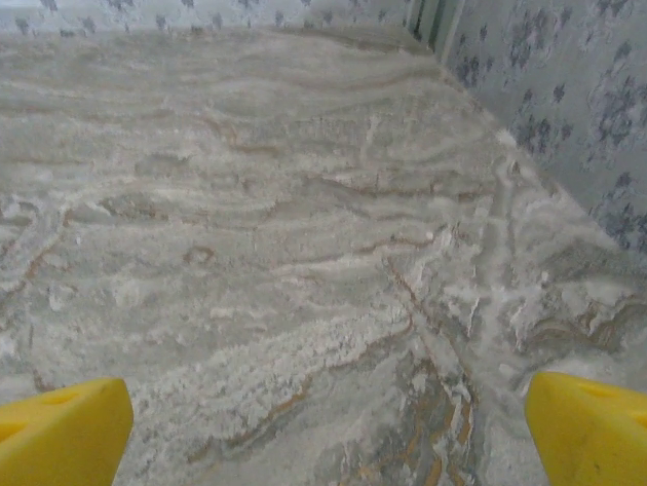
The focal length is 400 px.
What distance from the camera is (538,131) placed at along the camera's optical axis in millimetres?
350

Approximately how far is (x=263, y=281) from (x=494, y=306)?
0.114m

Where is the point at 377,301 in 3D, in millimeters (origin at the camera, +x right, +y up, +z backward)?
(26, -28, -193)

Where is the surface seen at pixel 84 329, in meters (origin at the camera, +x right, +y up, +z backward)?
(-0.103, -0.037, -0.171)

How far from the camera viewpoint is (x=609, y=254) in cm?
22.7

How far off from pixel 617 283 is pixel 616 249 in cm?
2.7

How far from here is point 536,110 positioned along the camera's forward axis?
0.349m

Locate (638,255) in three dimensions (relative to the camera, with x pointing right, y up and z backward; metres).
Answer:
(0.223, -0.009, -0.280)

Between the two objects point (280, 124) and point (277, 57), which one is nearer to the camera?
point (280, 124)

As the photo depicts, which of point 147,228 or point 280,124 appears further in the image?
point 280,124

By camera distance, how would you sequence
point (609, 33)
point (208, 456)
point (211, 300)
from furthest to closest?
point (609, 33)
point (211, 300)
point (208, 456)

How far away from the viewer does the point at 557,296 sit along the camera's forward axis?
20.4 cm

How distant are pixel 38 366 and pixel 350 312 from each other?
5.17 inches

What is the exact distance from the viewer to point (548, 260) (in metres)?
0.220

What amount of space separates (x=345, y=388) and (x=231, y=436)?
4.8 cm

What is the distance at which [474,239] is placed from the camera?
0.225 m

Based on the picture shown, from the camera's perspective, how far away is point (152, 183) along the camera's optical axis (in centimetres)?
23.3

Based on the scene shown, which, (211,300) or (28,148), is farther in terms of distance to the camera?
(28,148)

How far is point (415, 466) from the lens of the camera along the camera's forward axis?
0.483 feet

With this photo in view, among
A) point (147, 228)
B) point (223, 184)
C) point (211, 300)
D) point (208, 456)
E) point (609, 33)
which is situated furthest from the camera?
point (609, 33)

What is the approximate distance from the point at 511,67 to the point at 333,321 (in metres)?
0.320

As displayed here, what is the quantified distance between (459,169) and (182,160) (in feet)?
0.587

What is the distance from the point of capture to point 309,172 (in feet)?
0.824
